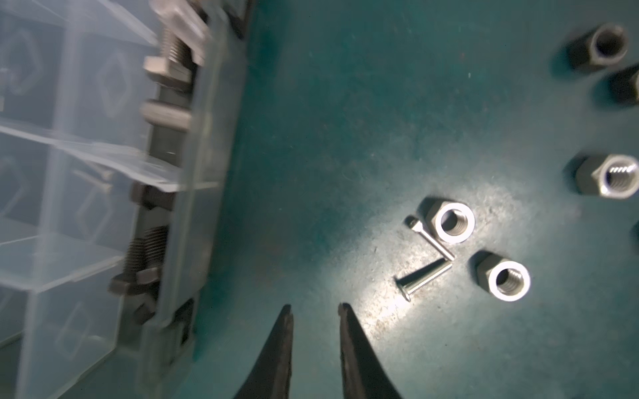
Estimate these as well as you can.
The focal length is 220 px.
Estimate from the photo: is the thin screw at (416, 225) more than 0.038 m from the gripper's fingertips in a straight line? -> Yes
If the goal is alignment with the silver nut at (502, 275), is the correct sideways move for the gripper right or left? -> right
